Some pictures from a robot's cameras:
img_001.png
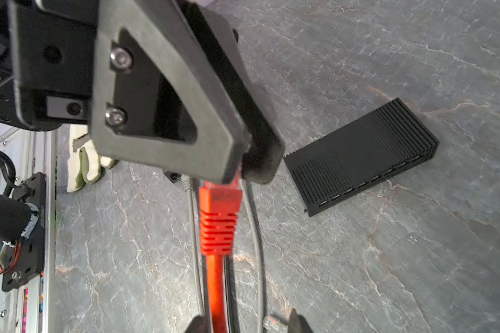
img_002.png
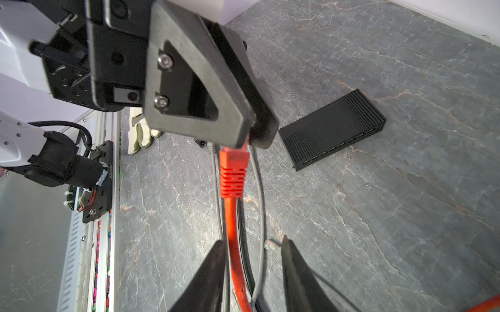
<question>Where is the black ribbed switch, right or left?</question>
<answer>Right</answer>
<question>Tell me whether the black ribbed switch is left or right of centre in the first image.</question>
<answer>Right</answer>
